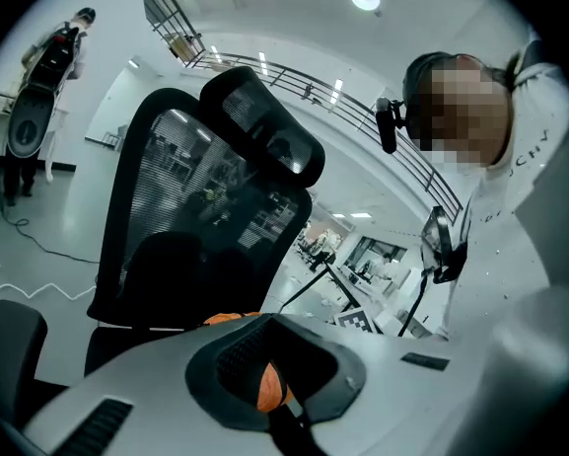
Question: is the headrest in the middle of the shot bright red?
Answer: no, it's black

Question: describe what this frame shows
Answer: A fisheye view of a bright indoor workspace with a black mesh-backed chair in the middle, a person with a blurred face on the right and another person standing at the far left.

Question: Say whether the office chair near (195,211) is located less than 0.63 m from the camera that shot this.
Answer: yes

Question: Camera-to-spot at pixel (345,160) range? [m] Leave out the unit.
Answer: 2.62

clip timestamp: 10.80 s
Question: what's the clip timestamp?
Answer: 10.80 s

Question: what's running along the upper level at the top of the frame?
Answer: It's a metal railing with dark bars.

